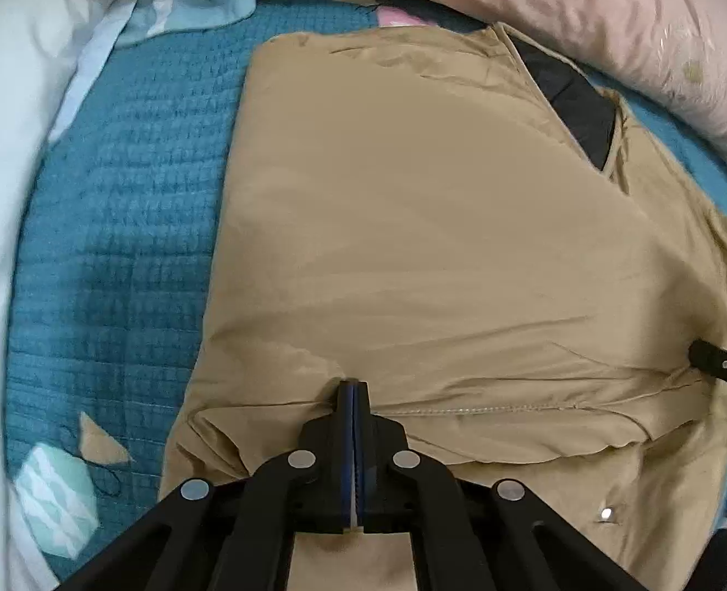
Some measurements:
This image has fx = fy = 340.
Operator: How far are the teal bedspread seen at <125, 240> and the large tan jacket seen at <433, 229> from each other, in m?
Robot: 0.154m
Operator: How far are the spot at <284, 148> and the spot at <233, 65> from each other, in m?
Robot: 0.116m
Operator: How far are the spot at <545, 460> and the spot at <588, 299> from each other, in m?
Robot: 0.081m
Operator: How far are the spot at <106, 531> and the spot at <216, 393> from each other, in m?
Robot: 0.129m
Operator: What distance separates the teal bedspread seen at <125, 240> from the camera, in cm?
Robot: 14.5cm
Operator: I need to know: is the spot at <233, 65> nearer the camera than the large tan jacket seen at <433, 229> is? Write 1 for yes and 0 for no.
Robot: 0
